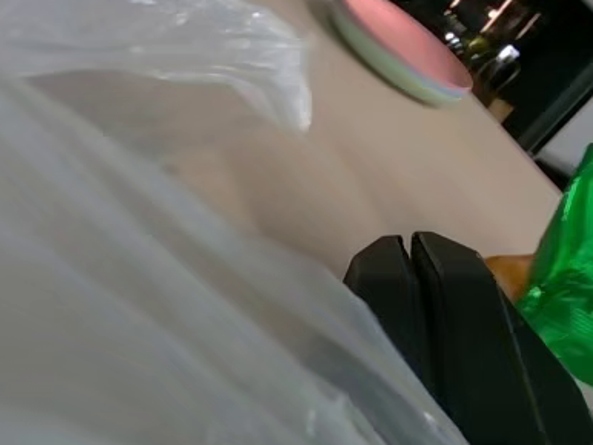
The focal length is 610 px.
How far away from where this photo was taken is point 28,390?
2.90 inches

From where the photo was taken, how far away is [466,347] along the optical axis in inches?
2.61

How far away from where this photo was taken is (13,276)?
102mm

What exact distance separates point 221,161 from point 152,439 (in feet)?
0.898

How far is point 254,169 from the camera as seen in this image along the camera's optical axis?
34.4 cm

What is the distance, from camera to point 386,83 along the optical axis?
2.054ft

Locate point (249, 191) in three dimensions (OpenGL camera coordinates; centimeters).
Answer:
(-2.4, 1.7, -32.3)

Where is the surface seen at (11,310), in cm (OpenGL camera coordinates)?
(-4.2, -1.3, -9.4)

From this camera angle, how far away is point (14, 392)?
0.074m

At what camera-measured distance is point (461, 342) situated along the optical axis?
0.067 metres

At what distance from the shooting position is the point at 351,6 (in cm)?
62.0

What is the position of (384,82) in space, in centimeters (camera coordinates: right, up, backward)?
(9.2, 14.7, -62.7)

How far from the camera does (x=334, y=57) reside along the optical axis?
0.589m
